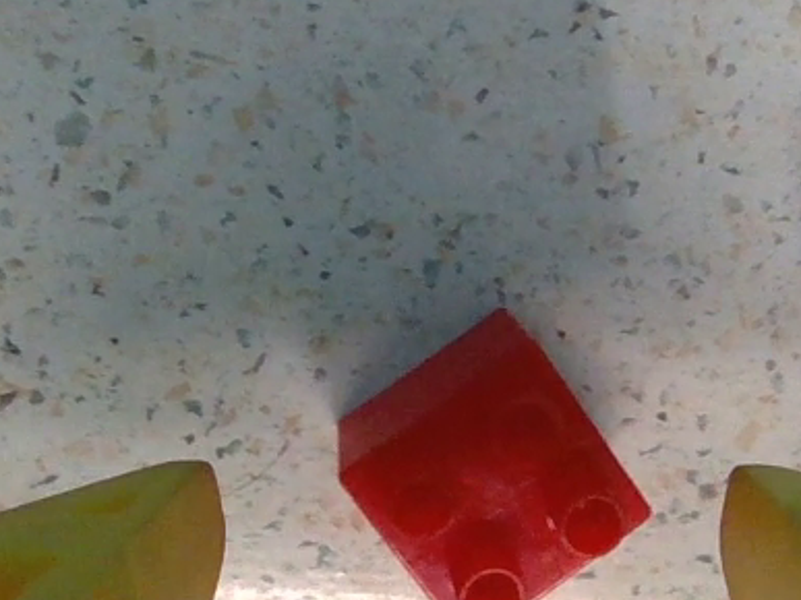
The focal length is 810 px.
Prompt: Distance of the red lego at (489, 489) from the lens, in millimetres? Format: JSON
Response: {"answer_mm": 107}

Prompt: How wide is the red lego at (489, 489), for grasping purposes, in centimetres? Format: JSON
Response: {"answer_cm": 3.1}

